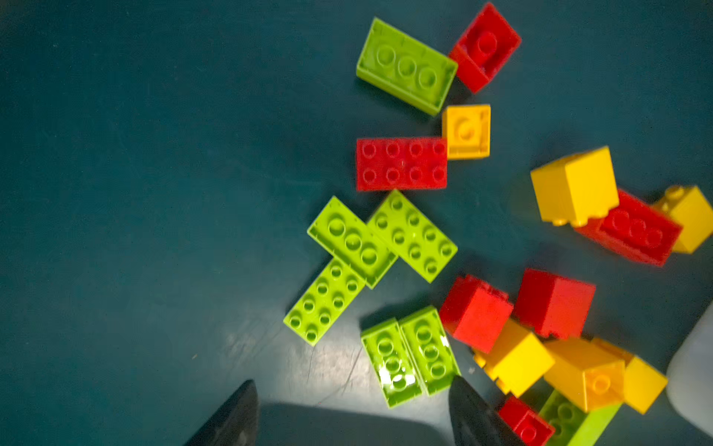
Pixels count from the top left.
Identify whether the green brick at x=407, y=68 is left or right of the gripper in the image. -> Right.
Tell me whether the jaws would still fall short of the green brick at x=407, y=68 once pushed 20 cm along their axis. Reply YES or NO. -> NO.
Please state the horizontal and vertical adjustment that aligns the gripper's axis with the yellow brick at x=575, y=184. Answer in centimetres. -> 15.6 cm right; 4.4 cm up.
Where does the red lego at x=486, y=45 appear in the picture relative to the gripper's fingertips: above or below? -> Above.
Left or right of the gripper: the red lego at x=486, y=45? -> Right.
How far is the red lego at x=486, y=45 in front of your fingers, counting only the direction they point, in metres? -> 0.145 m.
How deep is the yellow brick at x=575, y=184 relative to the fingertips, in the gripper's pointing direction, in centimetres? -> 10.8 cm.
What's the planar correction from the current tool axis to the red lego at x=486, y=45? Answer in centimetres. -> 9.4 cm right; 12.4 cm up.
